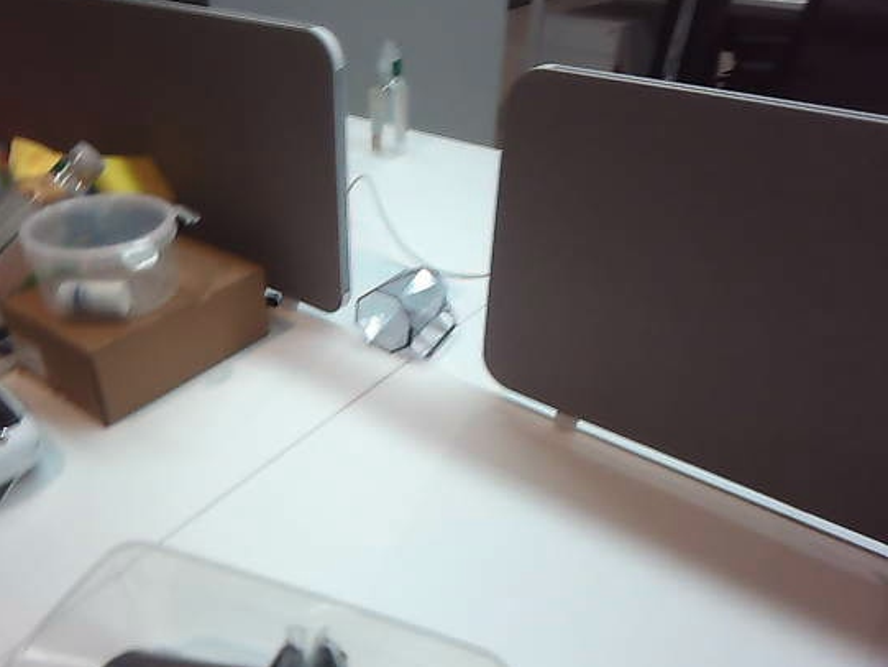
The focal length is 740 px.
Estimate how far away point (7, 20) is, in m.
0.991
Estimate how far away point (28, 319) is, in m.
0.787
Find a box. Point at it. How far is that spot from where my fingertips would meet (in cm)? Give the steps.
Where the fingertips would meet: at (302, 663), depth ≈ 9.6 cm
Box: at (91, 358), depth ≈ 73.0 cm
Ahead = object depth − fingertip depth = 73.0 − 9.6 = 63.4 cm
Right of the fingertips ≈ -26.5 cm
Down from the fingertips ≈ -5.0 cm
Straight-line distance = √(ahead² + right² + down²) = √(63.4² + (-26.5)² + (-5.0)²) = 68.9 cm
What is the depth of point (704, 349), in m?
0.609
